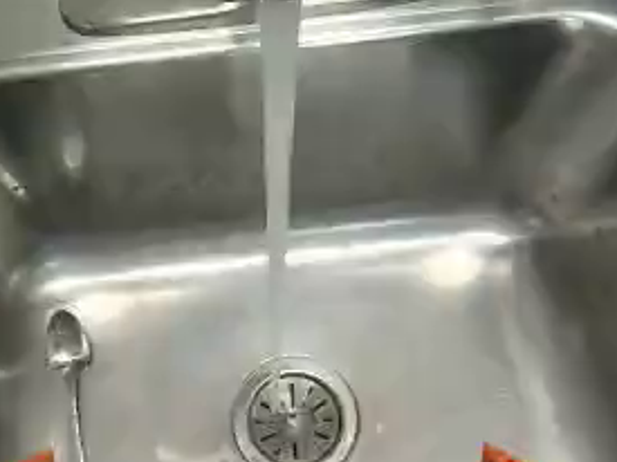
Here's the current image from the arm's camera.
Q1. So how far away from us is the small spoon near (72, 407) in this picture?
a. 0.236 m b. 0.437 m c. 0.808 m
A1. b

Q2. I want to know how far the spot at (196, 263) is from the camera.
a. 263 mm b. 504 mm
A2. b

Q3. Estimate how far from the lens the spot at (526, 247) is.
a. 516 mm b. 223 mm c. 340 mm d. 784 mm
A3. a

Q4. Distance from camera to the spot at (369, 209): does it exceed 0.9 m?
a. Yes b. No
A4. b

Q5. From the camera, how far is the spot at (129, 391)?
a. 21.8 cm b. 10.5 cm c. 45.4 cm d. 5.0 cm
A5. c

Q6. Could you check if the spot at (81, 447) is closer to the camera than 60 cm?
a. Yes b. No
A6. a

